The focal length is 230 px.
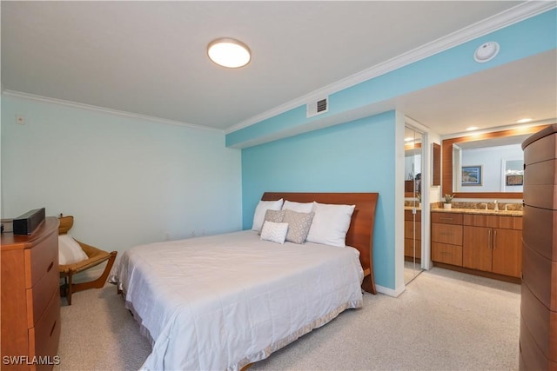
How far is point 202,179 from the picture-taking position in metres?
4.31

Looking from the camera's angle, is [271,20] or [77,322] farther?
[77,322]

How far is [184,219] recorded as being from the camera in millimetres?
4082

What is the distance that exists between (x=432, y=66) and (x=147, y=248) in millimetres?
3180

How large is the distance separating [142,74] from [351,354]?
122 inches

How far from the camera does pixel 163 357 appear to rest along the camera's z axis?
49.0 inches

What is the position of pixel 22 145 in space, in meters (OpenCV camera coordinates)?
(-3.10, -0.48, 2.84)

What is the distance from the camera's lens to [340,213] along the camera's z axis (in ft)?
8.84

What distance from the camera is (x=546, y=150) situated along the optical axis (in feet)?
2.86

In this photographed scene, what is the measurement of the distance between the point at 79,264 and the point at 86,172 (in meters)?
1.36

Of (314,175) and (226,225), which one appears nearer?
(314,175)

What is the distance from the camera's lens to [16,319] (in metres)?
1.09

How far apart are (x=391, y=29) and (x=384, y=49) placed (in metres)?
0.26

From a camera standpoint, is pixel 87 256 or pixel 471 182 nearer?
pixel 87 256

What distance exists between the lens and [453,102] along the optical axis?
2361 mm

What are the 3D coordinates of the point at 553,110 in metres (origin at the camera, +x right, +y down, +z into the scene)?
(3.03, -0.83, 2.59)

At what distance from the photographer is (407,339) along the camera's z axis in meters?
1.89

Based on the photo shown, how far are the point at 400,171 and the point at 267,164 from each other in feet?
7.39

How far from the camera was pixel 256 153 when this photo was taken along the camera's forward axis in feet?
14.7

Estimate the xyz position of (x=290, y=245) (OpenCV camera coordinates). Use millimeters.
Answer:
(131, 668, 2609)

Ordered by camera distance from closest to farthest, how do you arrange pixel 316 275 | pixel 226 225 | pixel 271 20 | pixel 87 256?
1. pixel 271 20
2. pixel 316 275
3. pixel 87 256
4. pixel 226 225

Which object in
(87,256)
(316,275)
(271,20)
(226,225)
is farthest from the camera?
(226,225)

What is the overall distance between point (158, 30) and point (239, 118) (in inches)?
84.1
